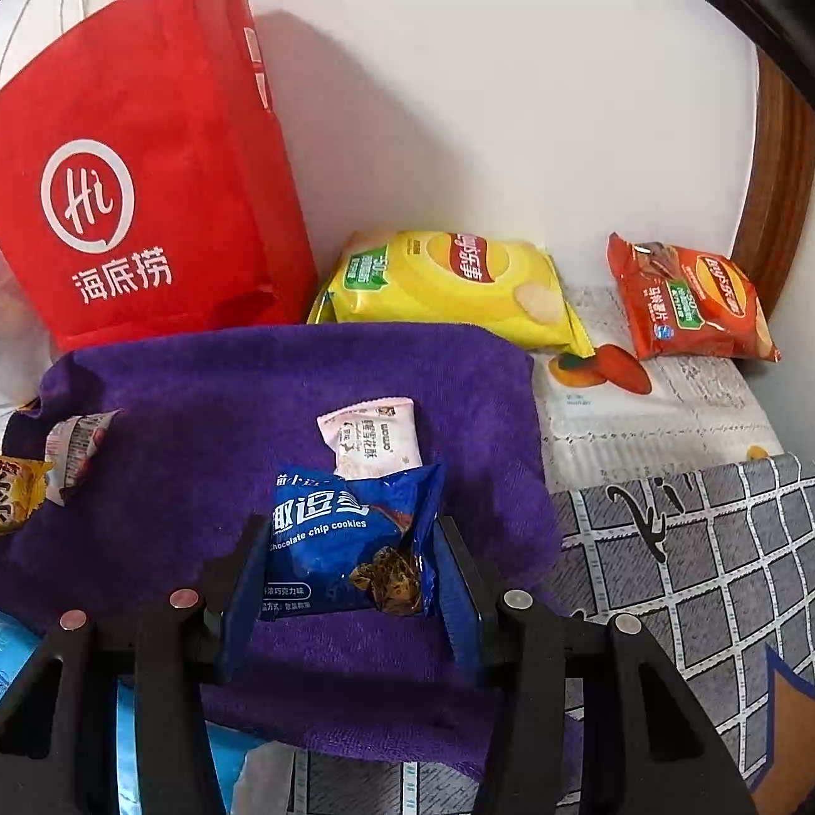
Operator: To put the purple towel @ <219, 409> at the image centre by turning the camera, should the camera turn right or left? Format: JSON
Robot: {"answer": "left"}
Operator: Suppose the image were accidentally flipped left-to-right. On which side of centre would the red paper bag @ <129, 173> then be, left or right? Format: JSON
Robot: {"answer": "right"}
